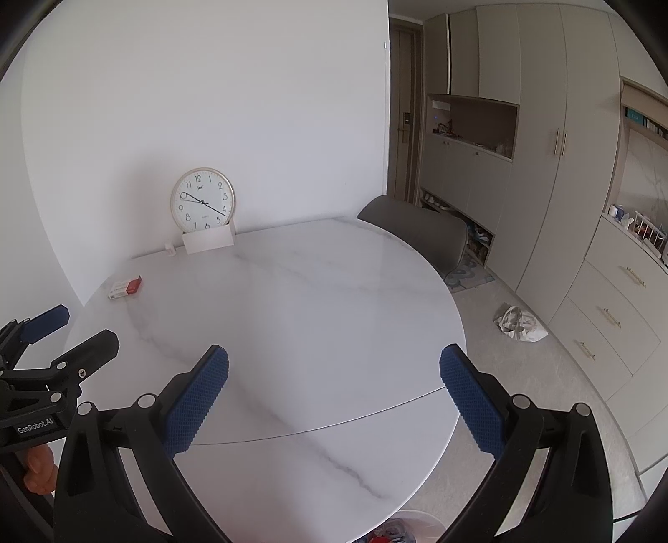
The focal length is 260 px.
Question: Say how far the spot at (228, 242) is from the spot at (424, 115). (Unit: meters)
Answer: Roughly 2.428 meters

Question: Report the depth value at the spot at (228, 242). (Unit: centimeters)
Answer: Roughly 89.1 centimeters

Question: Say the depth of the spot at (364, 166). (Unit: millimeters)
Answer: Roughly 978 millimeters

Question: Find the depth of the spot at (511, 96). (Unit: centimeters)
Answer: Roughly 116.4 centimeters

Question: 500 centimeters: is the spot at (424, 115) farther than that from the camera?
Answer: No

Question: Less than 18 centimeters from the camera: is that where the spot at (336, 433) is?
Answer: No

